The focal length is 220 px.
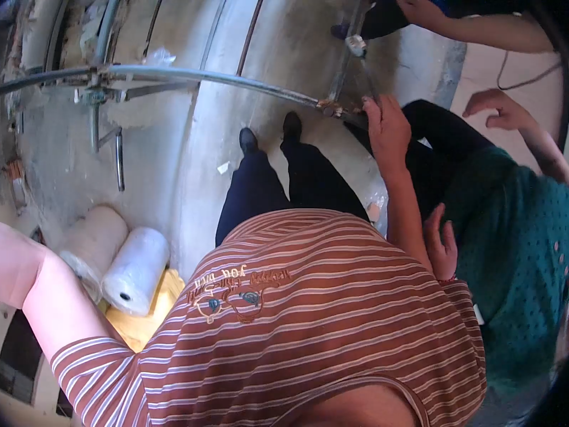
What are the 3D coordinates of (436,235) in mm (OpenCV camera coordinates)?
(266, 39, 314)

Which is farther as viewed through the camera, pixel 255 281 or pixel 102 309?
pixel 102 309

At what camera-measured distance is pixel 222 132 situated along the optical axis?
4.124 ft

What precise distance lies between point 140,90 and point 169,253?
144.7 centimetres

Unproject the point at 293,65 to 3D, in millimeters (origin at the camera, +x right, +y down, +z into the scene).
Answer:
(60, -765, 944)

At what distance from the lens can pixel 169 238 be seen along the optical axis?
180.3 centimetres

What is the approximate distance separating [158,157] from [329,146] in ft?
3.994

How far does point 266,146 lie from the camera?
1.139 m

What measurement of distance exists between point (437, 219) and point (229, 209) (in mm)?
489

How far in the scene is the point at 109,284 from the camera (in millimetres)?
1221

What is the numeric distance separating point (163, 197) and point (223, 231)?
137.4cm

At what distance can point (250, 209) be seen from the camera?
57.8 cm

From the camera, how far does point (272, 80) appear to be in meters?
1.035

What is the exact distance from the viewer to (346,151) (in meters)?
1.170

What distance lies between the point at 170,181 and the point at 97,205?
872 millimetres

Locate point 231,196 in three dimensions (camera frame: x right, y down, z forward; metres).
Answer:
(-0.149, -0.049, 0.605)

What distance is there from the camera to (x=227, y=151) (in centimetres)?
134.2

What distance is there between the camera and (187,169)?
4.646 feet

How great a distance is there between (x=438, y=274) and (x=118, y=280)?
1784mm

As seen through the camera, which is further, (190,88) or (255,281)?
(190,88)
